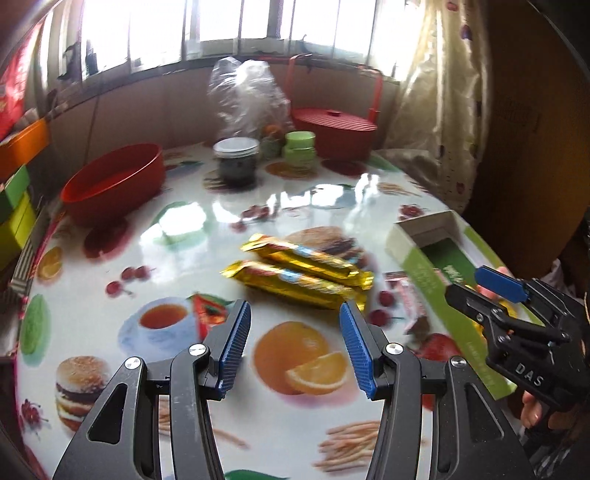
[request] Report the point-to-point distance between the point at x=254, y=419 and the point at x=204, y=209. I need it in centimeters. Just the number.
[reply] 26.3
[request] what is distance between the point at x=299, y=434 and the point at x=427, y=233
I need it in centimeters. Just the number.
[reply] 30.5
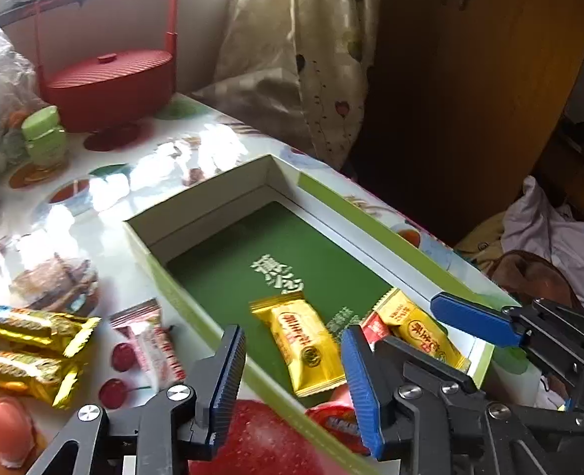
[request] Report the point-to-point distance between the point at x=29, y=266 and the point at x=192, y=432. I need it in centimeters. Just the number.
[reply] 23.2
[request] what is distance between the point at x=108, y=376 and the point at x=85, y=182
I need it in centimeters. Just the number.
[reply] 21.5
